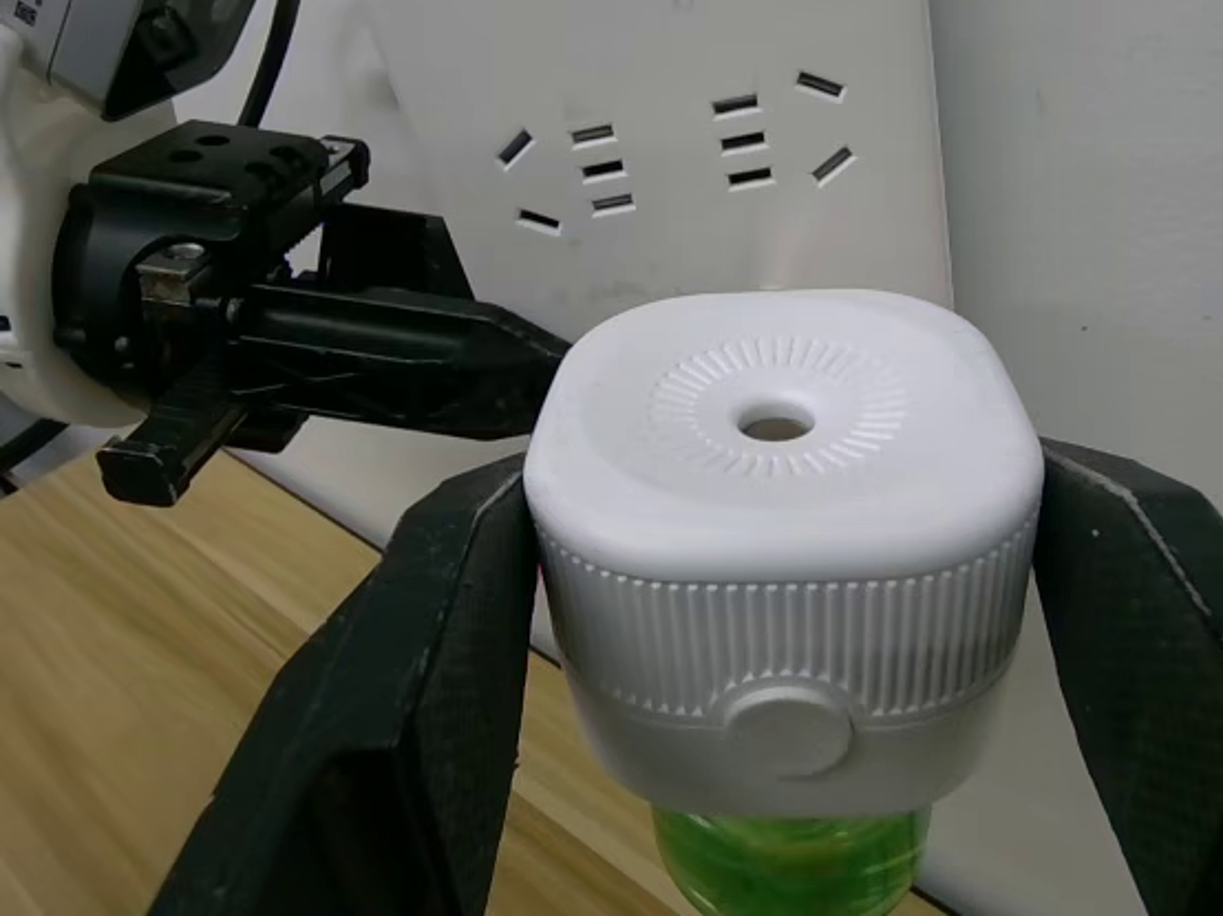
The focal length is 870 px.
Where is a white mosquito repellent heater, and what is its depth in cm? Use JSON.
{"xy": [787, 533], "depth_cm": 7.8}
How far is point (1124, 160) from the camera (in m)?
0.15
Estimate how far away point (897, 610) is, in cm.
7.8
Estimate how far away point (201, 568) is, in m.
0.46
